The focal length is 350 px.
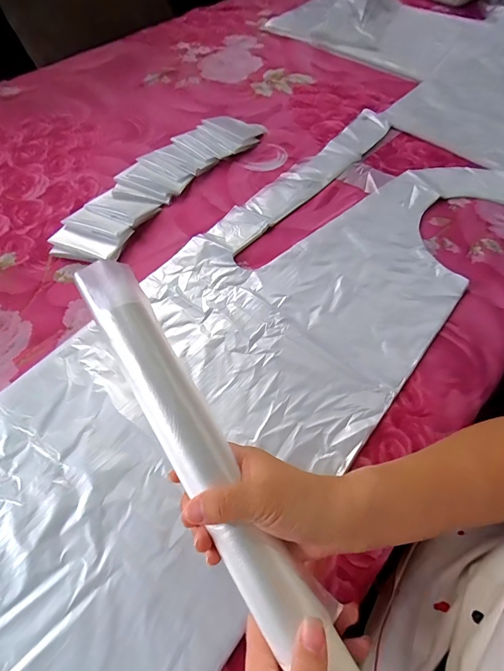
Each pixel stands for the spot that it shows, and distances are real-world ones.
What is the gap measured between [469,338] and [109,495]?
0.402 metres

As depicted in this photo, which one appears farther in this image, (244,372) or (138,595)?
(244,372)

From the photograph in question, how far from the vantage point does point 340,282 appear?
0.434m

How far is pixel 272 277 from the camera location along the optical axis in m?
0.433

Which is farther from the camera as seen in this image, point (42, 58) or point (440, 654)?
point (42, 58)

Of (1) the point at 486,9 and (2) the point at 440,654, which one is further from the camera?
(1) the point at 486,9

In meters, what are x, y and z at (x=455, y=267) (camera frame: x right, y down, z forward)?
(0.258, -0.086, 0.450)

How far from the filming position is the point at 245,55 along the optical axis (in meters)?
0.719

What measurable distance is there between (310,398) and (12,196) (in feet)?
1.606

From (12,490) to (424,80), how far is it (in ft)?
2.876

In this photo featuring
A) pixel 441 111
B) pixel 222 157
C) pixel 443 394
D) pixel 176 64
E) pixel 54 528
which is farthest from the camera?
pixel 176 64

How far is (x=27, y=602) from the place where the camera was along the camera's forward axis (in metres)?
0.269

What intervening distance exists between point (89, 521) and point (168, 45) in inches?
34.05

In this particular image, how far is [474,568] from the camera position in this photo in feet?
0.934

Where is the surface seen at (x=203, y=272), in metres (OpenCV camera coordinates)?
(-0.059, -0.077, 0.435)

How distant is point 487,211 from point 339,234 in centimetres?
22.8

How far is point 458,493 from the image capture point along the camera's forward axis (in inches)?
10.11

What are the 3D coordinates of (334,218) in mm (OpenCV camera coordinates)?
(115, -163, 492)

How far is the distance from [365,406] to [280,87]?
24.28 inches

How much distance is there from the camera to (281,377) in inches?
14.57

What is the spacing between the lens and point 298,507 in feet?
0.730

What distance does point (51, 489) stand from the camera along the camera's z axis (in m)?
0.308

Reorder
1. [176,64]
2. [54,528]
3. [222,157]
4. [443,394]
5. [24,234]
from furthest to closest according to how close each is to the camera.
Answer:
[176,64]
[222,157]
[24,234]
[443,394]
[54,528]
